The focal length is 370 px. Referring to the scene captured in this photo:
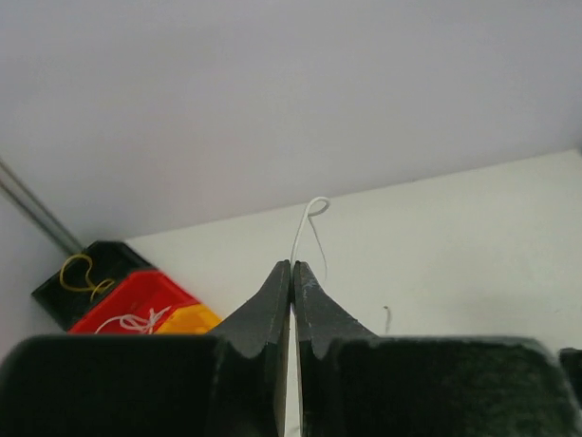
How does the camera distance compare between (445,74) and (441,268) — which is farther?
(441,268)

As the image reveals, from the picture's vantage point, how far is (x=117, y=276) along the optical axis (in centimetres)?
74.6

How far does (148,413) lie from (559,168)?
1026mm

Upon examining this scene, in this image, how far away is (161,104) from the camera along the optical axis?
1.945 feet

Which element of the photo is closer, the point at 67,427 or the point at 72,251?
the point at 67,427

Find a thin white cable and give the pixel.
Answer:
(312, 225)

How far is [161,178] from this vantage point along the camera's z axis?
70.6cm

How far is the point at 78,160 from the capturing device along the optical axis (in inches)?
25.29

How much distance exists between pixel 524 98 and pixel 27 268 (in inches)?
38.58

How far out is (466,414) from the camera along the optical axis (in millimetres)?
29

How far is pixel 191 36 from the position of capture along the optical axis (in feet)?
1.72

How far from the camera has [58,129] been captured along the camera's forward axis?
0.59 m

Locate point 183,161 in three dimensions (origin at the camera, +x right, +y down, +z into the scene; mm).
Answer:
(-196, -105, 684)

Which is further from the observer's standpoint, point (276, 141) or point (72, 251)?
point (72, 251)

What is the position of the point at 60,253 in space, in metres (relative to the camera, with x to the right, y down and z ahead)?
(-0.475, 0.071, 0.766)

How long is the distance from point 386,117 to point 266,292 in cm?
65.0

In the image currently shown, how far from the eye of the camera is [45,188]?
26.53 inches

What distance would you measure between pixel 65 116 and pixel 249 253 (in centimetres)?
39.5
